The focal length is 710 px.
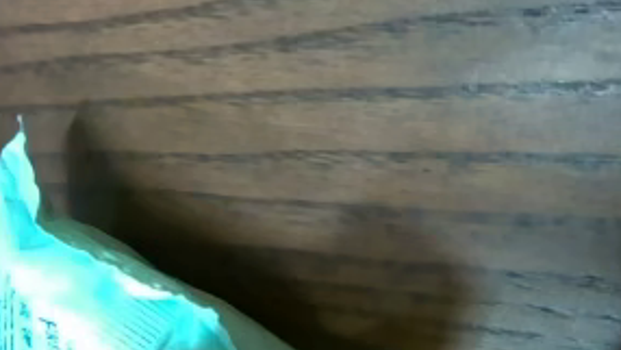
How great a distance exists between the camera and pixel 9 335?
11.8 cm

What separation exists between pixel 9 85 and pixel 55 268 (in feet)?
0.143

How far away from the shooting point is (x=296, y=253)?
113 millimetres

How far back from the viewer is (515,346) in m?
0.098

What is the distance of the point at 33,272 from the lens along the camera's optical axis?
0.364ft

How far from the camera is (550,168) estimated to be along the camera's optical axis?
0.089 metres

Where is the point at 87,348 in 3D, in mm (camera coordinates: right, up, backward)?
(-33, -26, -106)

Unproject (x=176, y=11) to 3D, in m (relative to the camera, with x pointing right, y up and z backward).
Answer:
(-0.020, 0.025, -0.111)

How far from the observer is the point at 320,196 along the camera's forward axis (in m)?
0.108

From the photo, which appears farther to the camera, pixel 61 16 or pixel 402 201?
pixel 61 16

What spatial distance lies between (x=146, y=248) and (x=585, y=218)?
7.7 cm

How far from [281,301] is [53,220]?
3.9 centimetres

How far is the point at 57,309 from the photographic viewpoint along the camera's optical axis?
0.109 meters

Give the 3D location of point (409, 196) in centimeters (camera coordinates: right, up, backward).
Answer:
(1.4, -0.3, -10.0)

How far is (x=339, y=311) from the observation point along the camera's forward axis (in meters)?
0.112

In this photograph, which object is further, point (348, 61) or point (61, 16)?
point (61, 16)

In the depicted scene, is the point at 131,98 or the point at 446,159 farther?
the point at 131,98

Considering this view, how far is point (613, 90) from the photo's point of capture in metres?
0.082

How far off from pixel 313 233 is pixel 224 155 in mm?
19

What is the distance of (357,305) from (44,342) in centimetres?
4.9
